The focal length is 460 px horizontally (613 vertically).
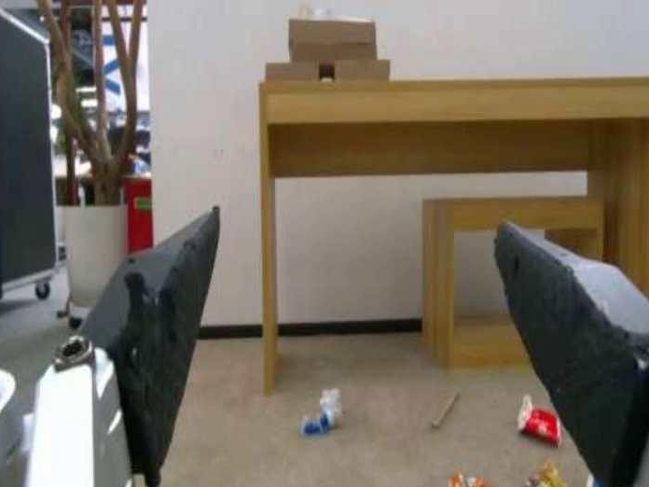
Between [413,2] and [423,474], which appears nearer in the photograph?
[423,474]

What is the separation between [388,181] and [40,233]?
85.93 inches

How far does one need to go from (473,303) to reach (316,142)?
96.7 cm

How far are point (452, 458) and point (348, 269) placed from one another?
1053 mm

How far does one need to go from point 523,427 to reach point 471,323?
65.6cm

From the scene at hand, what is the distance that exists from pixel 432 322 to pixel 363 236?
0.449 meters

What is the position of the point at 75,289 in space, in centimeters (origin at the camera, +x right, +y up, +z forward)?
(-121.6, -16.8, 217.5)

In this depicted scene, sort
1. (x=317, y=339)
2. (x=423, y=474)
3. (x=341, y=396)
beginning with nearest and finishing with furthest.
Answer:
(x=423, y=474)
(x=341, y=396)
(x=317, y=339)

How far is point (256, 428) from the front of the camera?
4.124ft

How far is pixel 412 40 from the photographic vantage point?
2053 mm

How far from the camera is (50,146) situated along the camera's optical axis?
286.6cm

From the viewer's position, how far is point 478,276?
2.121 m

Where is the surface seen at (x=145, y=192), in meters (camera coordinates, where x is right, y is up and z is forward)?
(-0.848, 0.181, 2.131)

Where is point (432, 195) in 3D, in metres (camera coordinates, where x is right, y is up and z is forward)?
(0.498, 0.168, 2.106)

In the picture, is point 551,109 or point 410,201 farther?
point 410,201

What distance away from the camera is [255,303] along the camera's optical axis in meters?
2.063

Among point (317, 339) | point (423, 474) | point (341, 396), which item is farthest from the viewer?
point (317, 339)

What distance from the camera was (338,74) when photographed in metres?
1.448

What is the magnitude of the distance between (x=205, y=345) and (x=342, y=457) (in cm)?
100.4

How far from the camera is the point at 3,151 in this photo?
2.453 m

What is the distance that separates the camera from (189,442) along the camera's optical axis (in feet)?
3.929

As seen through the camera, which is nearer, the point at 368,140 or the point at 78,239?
the point at 368,140

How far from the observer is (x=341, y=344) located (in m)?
1.948
